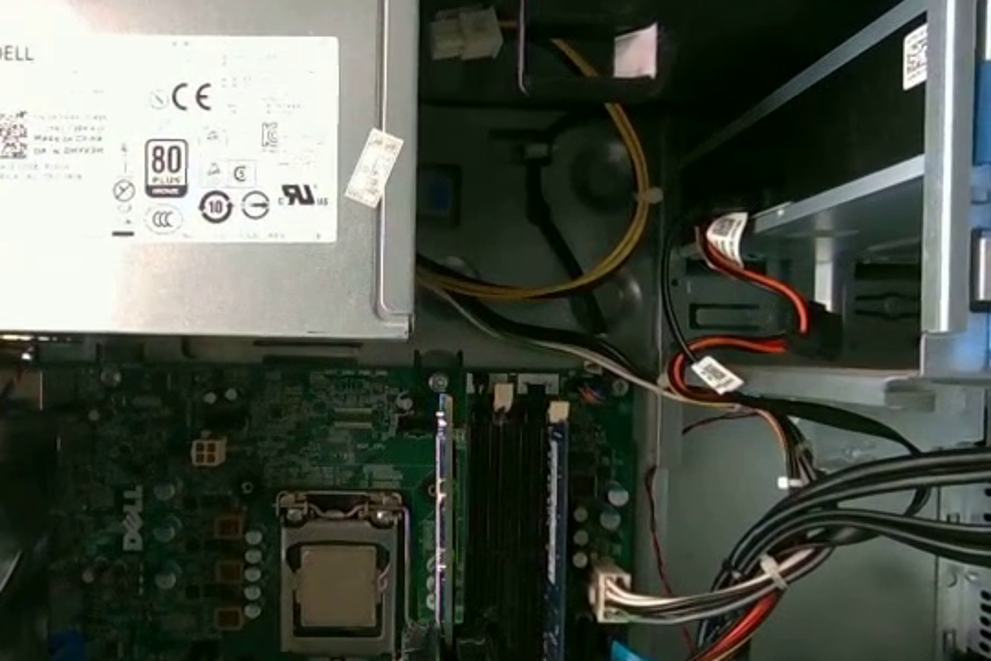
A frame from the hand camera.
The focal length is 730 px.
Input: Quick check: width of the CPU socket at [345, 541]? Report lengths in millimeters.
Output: Approximately 49 mm.
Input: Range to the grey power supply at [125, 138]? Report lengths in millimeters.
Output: 149 mm or so.
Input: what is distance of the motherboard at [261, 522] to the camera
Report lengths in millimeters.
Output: 290 mm from the camera.
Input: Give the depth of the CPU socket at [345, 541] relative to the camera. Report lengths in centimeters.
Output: 28.7 cm, roughly.
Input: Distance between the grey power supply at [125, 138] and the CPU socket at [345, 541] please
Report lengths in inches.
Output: It comes to 7.2 in.
